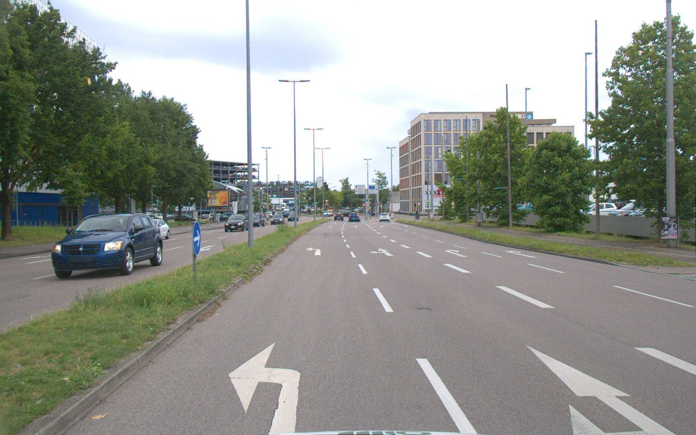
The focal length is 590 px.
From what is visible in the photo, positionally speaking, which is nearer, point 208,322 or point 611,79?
point 208,322

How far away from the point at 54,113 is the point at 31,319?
31960 millimetres

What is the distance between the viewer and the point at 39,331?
670cm

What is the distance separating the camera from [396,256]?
2152 cm

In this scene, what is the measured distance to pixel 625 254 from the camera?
20397mm

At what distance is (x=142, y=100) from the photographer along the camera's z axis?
7131cm

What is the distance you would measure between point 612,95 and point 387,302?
21.5 metres

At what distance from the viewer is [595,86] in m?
32.0

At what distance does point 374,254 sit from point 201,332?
15610 millimetres

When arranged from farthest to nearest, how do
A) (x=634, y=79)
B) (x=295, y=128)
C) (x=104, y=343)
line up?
(x=295, y=128) → (x=634, y=79) → (x=104, y=343)

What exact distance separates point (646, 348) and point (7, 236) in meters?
39.4

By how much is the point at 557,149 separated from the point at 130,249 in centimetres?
3189

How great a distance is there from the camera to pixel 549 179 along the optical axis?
39.5 metres

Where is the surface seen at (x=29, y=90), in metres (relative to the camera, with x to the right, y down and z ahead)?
(-15.93, -5.78, 28.75)

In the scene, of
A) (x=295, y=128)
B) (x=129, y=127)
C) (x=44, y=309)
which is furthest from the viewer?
(x=129, y=127)

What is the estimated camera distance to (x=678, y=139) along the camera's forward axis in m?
25.2

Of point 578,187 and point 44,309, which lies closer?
point 44,309

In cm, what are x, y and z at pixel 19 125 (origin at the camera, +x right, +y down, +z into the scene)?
(-1660, -418, 2905)

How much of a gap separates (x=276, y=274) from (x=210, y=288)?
4922mm

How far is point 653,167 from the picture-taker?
26.6 meters

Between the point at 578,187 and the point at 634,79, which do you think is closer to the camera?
the point at 634,79

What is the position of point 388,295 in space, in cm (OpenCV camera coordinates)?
(66, 148, 1112)

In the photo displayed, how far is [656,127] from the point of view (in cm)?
2772
